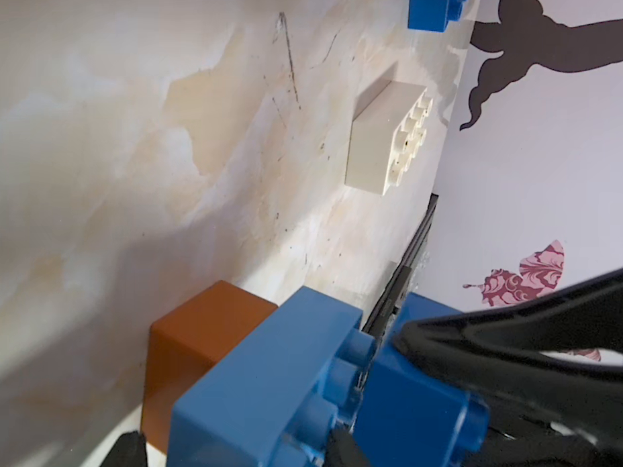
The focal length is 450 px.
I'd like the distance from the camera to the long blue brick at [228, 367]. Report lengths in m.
The range from the camera to the long blue brick at [228, 367] is 0.092 m.
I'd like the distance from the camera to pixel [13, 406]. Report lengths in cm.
In this image, the depth of pixel [13, 406] is roughly 6.6 cm.
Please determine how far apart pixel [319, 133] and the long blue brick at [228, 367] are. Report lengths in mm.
Pixel [319, 133] and the long blue brick at [228, 367] sit about 99 mm from each other.
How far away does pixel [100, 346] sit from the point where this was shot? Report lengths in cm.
In this image, the depth of pixel [100, 346] is roughly 8.3 cm.
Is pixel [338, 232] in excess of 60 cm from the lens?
no
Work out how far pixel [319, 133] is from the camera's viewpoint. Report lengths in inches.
Pixel [319, 133] sits 6.6 in from the camera.
